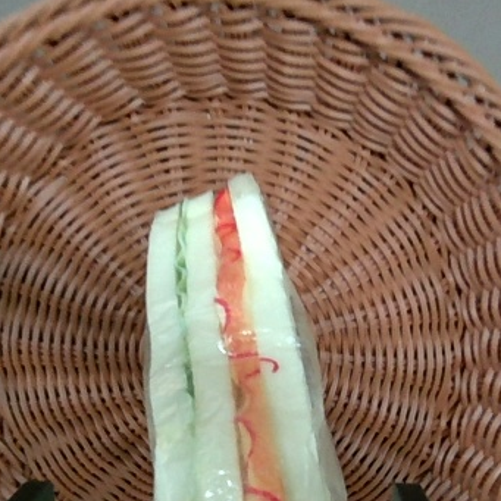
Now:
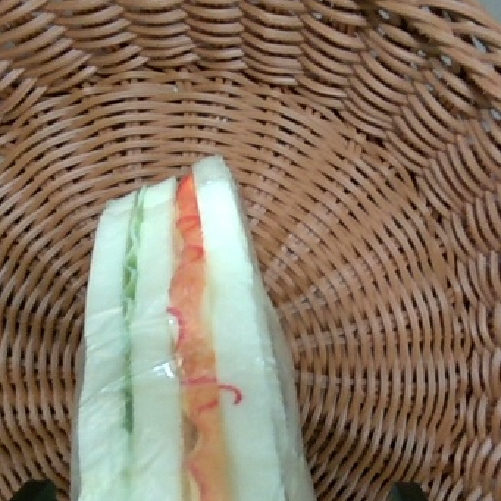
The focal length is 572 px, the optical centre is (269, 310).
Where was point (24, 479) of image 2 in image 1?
[86, 448]
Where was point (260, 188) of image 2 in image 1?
[282, 198]
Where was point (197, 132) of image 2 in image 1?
[228, 152]
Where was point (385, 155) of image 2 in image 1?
[387, 167]
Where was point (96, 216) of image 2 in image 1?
[145, 225]
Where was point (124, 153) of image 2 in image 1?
[167, 171]
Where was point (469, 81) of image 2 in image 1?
[454, 109]
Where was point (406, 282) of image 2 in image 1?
[406, 274]
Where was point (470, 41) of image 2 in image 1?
[455, 77]
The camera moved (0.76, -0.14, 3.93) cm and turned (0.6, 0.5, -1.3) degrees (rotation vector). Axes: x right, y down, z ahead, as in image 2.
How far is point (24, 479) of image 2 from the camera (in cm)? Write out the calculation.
Same point in image 1: (86, 448)
Lens distortion: small
With the camera's turn undone = (86, 448) rotated by (-0.6, -0.5, 1.3) degrees = (77, 450)
Disparity in x = 77 - 24 = 53 px
Pixels from centre = 77 - 269 = -192 px
Depth = (focal length * move right - pixels from centre * move ahead) / disparity = (572 * 0.76 - (-192) * 3.93) / 53 = (434.72 - (-754.56)) / 53 = 1189.28 / 53 = 22.4 cm
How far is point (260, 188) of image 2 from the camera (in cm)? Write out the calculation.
Same point in image 1: (282, 198)
Lens distortion: small
With the camera's turn undone = (282, 198) rotated by (-0.6, -0.5, 1.3) degrees = (279, 204)
Disparity in x = 279 - 260 = 19 px
Pixels from centre = 279 - 269 = 10 px
Depth = (focal length * move right - pixels from centre * move ahead) / disparity = (572 * 0.76 - 10 * 3.93) / 19 = (434.72 - 39.3) / 19 = 395.42 / 19 = 20.8 cm
